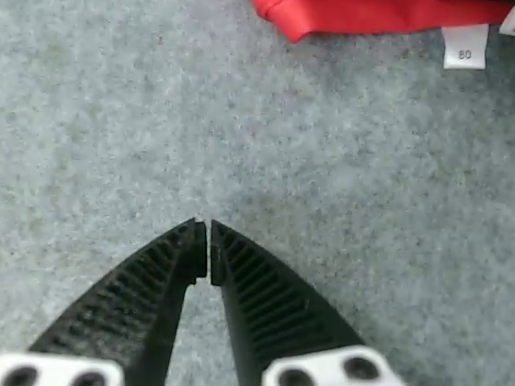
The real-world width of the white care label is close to 1.3 centimetres.
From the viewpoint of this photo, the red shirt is 12.8 centimetres away.
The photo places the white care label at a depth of 13.7 centimetres.
